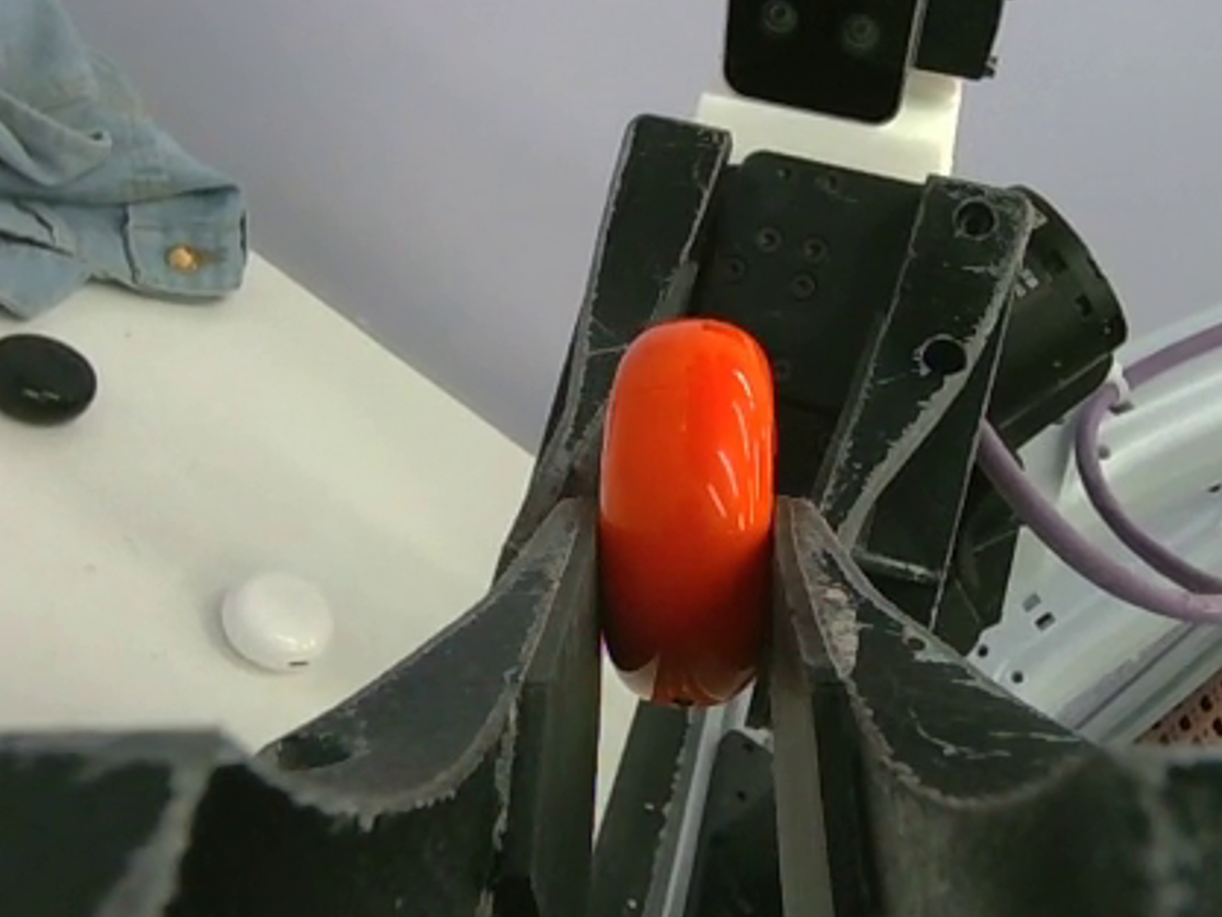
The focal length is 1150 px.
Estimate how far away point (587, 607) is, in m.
0.118
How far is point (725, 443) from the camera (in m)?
0.127
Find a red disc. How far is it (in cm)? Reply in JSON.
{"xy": [690, 443], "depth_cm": 12.6}
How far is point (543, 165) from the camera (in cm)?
76.5
